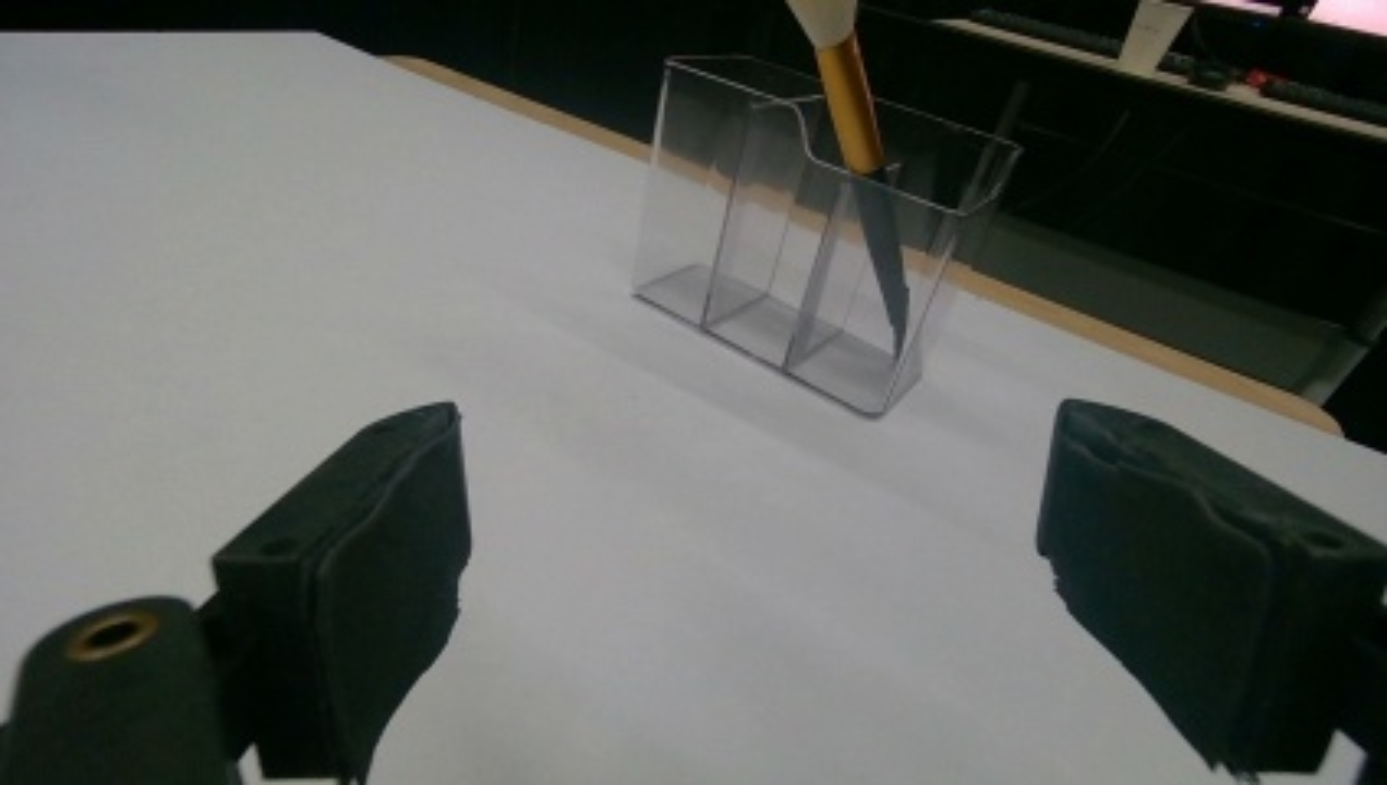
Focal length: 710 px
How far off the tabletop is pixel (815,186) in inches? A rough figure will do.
about 3 inches
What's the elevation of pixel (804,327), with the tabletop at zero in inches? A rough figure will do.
about 1 inch
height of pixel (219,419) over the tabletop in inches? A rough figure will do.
about 0 inches
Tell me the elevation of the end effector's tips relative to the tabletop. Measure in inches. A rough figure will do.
about 3 inches
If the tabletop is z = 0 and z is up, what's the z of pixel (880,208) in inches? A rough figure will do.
about 3 inches
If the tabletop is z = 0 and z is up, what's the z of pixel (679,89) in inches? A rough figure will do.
about 4 inches
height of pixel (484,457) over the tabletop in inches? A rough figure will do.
about 0 inches
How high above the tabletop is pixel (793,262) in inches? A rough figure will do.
about 2 inches
